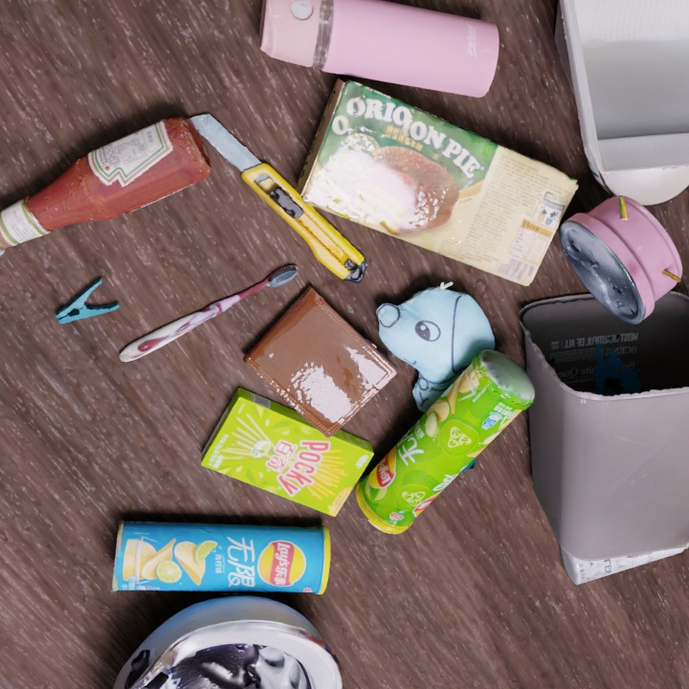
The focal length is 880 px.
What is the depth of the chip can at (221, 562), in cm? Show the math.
Edge pixels: (115, 556), (331, 559)
True size across the view: about 22.2 cm
Size in the image = sqrt((331 - 115)^2 + (559 - 556)^2) = 216 px
Distance = focal length * true size / size in the image = 880 * 22.2 / 216 = 90.4 cm
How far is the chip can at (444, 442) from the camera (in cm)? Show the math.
Edge pixels: (518, 365), (367, 519)
True size across the view: about 21.8 cm
Size in the image = sqrt((518 - 367)^2 + (519 - 365)^2) = 216 px
Distance = focal length * true size / size in the image = 880 * 21.8 / 216 = 88.8 cm
